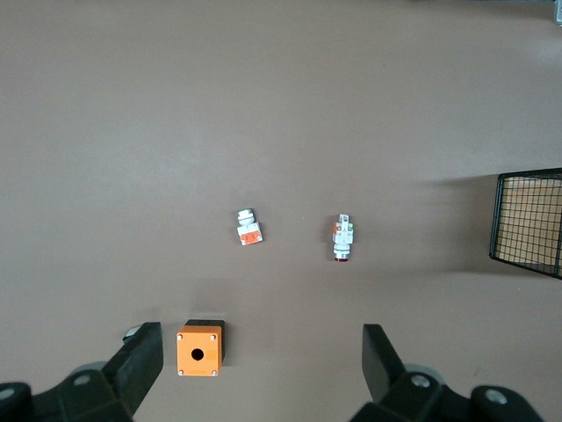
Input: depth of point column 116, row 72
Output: The camera is 61.9 cm from point column 116, row 72.
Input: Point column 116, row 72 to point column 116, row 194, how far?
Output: Roughly 22.4 cm in a straight line.
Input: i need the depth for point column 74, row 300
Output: I'd say 64.7 cm.
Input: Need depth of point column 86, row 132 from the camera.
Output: That's 62.7 cm.
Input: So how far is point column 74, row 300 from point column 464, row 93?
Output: Approximately 82.8 cm.
